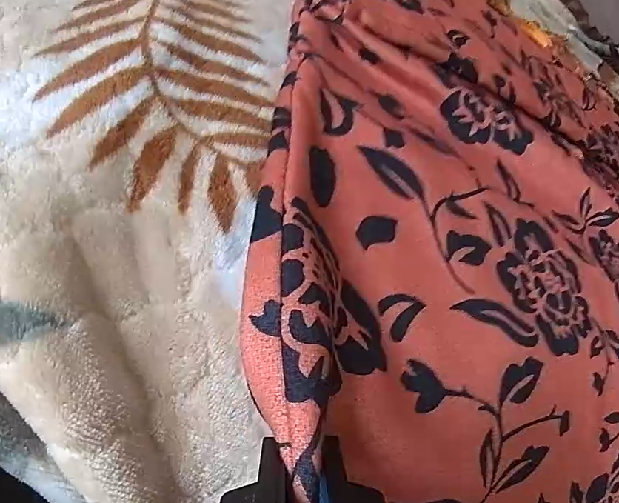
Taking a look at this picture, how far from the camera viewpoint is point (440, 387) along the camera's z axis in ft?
0.497

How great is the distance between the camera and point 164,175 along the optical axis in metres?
0.145

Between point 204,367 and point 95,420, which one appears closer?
point 95,420

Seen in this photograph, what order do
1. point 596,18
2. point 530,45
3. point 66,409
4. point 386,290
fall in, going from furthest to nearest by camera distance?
point 596,18 → point 530,45 → point 386,290 → point 66,409

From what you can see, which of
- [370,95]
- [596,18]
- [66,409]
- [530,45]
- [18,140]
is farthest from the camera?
[596,18]

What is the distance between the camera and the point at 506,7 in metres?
0.398

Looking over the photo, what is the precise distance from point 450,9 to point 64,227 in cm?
32.6

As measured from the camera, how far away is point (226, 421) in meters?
0.126

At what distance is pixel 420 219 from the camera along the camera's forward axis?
0.598 feet

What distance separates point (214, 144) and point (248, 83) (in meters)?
0.044

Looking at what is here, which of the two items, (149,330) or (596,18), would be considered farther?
(596,18)

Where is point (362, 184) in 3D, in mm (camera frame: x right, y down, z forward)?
(21, -27, 178)

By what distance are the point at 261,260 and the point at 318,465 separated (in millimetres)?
63

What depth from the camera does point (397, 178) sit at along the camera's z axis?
18.7 centimetres

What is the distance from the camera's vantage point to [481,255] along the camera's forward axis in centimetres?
18.9

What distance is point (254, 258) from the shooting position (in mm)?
137

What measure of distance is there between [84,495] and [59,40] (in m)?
0.170

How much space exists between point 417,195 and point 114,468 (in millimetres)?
152

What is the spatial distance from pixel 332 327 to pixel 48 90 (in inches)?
5.13

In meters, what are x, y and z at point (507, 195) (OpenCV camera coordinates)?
(0.103, -0.032, 0.222)

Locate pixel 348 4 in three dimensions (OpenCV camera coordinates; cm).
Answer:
(2.4, -14.9, 24.2)

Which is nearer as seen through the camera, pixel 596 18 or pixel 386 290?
pixel 386 290

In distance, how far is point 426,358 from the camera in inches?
6.05
